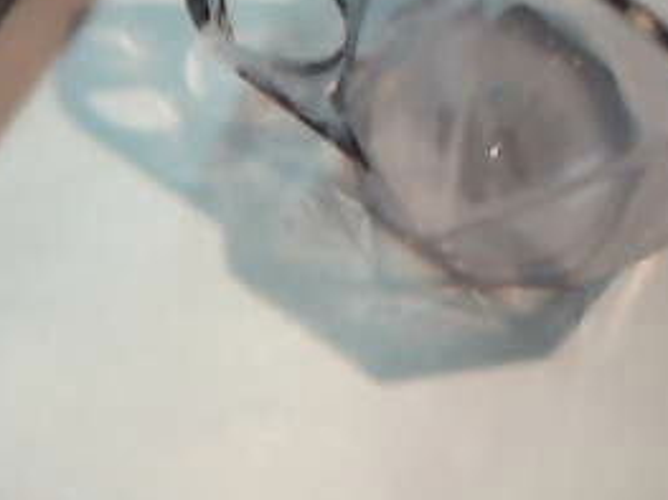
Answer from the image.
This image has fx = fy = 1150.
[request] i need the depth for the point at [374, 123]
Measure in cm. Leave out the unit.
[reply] 19.0
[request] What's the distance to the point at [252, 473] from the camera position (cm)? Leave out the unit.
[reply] 19.9
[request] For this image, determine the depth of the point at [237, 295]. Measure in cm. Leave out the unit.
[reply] 20.7
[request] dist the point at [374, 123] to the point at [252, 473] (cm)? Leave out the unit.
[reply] 6.3
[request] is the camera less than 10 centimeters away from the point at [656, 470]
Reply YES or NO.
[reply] NO
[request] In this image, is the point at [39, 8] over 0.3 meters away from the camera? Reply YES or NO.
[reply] NO
